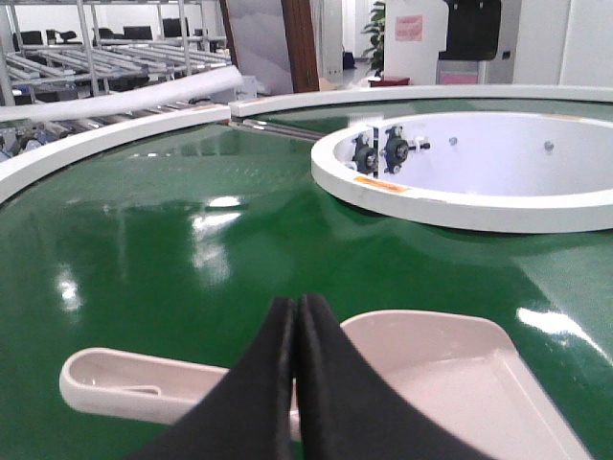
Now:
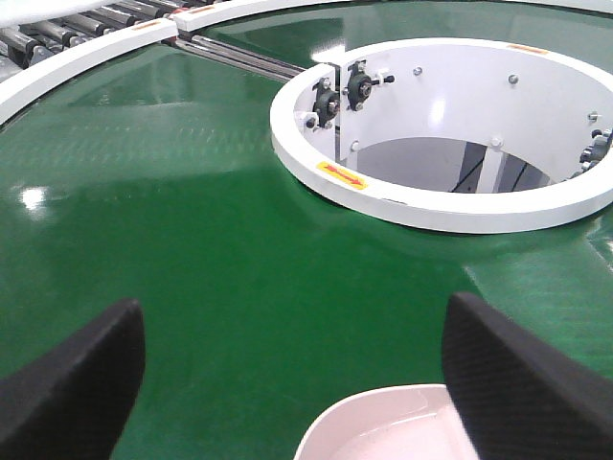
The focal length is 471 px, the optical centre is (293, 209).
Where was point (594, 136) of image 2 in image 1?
out of view
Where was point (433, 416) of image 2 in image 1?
[480, 360]
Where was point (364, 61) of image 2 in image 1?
[401, 127]
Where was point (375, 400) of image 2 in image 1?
[414, 325]
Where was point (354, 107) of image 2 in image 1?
[392, 170]
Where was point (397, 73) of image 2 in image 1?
[432, 141]
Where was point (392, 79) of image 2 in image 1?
[428, 146]
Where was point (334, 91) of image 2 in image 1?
[372, 148]
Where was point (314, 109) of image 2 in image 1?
[353, 160]
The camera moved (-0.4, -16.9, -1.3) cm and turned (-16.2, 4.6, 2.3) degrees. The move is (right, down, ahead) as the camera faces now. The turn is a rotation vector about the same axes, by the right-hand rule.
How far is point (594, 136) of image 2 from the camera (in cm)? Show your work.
Same point in image 1: out of view, so can't triangulate
Estimated depth: about 80.1 cm
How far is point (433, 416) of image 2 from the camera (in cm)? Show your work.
Same point in image 1: (480, 360)
Lens distortion: small
With the camera's turn undone = (480, 360) rotated by (16.2, -4.6, -2.3) degrees = (433, 214)
Parallax in y = 214 - 416 = -202 px
Pixels from centre = 214 - 209 = 5 px
Depth = (focal length * move down - pixels from centre * move ahead) / parallax = (471 * (-16.9) - 5 * (-1.3)) / (-202) = (-7959.9 - (-6.5)) / (-202) = -7953.4 / (-202) = 39.4 cm
